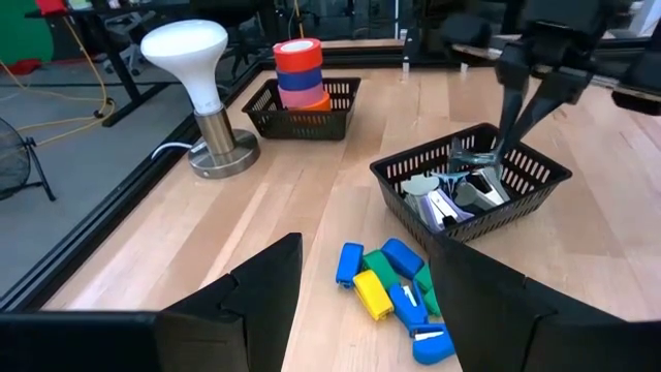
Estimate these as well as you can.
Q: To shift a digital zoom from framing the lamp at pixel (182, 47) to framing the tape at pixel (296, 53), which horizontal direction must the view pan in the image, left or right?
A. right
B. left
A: A. right
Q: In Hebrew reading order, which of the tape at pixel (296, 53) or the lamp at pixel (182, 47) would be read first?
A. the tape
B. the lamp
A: A. the tape
